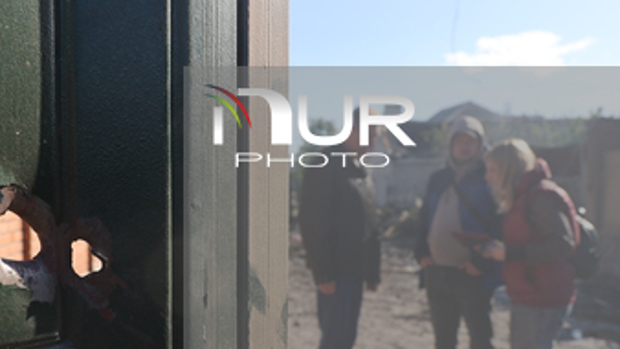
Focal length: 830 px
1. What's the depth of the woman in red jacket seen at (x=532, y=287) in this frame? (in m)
4.069 meters from the camera.
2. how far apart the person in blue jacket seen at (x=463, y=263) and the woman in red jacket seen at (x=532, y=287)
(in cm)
Best guess: 55.6 centimeters.
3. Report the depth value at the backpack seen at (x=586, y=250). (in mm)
I'd estimate 4198 millimeters.
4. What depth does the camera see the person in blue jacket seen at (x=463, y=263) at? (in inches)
I'd say 180.6 inches.
